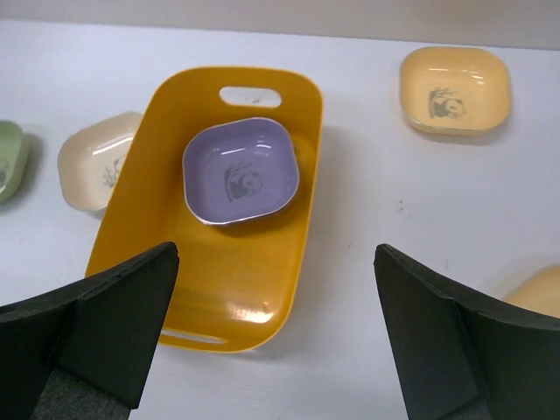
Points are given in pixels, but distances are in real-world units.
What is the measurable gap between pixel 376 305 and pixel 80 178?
452 mm

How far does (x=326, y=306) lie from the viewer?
15.99 inches

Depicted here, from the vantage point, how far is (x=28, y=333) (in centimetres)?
6.5

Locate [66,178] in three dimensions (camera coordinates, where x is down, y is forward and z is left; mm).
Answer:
(-41, 486, 316)

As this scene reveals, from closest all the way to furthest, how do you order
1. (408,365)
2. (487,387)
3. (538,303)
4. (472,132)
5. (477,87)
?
(487,387) < (408,365) < (538,303) < (472,132) < (477,87)

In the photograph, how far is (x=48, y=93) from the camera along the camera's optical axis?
588 millimetres

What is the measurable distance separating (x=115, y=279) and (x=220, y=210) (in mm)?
348

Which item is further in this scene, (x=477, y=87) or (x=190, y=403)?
(x=477, y=87)

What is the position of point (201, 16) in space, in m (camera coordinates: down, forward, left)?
(-0.326, 0.581, 0.147)

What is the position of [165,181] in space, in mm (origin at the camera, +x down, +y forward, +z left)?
(-34, 447, 159)

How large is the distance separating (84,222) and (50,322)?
47.6 centimetres

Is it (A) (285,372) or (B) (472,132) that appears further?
(B) (472,132)

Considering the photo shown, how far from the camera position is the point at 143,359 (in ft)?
0.380

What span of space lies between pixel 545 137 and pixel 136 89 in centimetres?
62.1

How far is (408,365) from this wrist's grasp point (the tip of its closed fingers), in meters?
0.068

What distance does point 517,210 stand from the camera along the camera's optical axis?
42.7 cm

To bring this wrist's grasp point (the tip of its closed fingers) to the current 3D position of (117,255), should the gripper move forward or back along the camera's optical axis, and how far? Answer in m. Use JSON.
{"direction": "forward", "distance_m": 0.218}

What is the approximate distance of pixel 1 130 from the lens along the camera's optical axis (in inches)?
21.08

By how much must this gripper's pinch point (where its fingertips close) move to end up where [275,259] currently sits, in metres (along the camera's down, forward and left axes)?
(0.046, 0.282, 0.010)

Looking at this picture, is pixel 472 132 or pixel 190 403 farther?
pixel 472 132

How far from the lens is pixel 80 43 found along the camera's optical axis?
2.059 feet

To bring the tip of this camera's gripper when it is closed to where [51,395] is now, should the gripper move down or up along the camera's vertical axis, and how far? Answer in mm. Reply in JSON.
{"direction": "down", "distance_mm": 21}

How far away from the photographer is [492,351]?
0.208 ft

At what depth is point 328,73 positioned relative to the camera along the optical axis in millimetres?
540

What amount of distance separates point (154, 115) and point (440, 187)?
37.2 cm

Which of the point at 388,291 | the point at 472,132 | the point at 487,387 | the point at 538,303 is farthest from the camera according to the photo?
the point at 472,132

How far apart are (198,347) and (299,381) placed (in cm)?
14.1
